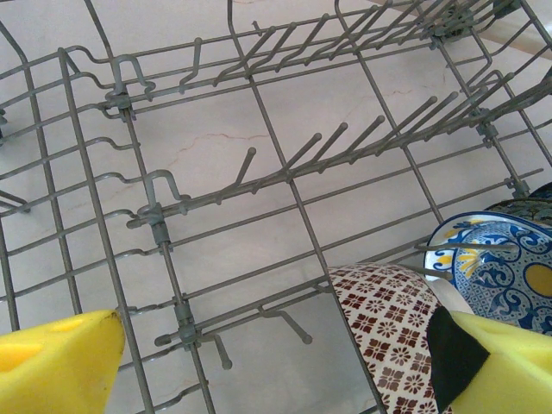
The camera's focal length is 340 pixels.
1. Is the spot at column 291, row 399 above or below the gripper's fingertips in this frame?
The spot at column 291, row 399 appears below the gripper's fingertips in the frame.
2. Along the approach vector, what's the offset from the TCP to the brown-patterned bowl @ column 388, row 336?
Estimated 4.7 cm.
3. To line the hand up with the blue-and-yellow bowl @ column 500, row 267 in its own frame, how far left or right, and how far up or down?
It's 17.0 cm to the right and 8.5 cm down in the gripper's frame.
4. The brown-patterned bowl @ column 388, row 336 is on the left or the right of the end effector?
Right, no doubt.
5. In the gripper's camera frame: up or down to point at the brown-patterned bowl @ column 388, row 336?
Camera frame says down.
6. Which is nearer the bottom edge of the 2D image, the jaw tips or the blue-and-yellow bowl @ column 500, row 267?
The jaw tips are closer to the bottom edge than the blue-and-yellow bowl @ column 500, row 267.
